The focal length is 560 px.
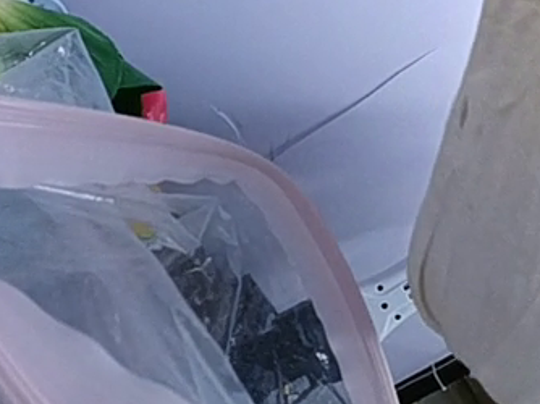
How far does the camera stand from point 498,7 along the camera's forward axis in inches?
3.61

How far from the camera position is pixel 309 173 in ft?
2.50

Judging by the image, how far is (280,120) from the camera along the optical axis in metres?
0.74

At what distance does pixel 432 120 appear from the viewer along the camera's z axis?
28.49 inches

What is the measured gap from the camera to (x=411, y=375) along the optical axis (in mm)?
817

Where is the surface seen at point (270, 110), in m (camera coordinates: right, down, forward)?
(0.001, -0.123, 0.744)

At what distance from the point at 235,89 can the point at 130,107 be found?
0.38 meters

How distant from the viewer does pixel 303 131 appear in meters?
0.75

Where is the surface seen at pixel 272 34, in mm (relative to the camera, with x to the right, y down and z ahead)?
(4, -223, 718)

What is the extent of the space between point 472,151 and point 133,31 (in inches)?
28.15

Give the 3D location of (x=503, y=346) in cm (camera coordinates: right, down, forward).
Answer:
(4.8, 3.0, 10.5)

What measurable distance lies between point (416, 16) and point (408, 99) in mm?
112

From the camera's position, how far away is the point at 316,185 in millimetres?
767

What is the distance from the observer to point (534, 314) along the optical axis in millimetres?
97

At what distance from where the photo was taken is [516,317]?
101mm

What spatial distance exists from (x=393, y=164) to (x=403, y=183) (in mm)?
31

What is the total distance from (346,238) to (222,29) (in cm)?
33.8
